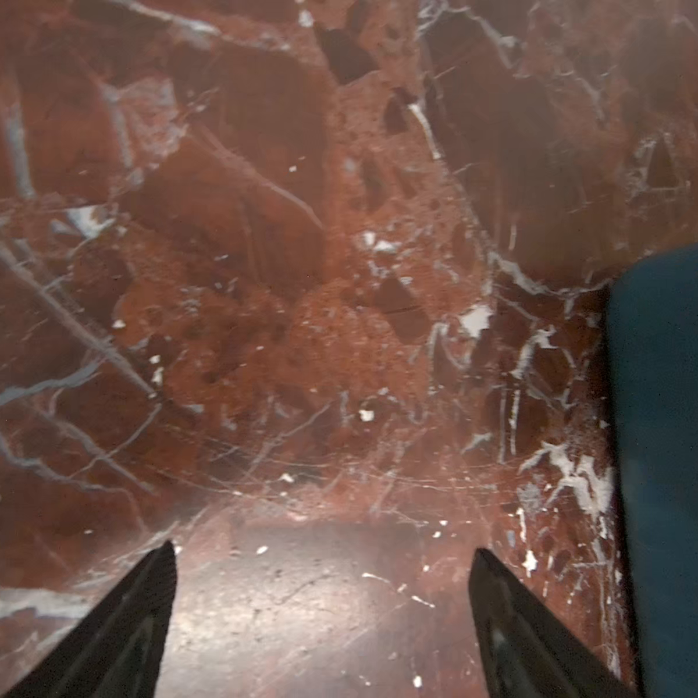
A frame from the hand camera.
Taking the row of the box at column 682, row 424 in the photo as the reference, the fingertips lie below it.
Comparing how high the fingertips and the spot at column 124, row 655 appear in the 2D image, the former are higher.
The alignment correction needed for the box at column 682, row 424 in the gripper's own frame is 18.4 cm to the right and 3.4 cm down.
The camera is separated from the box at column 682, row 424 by 19.8 cm.
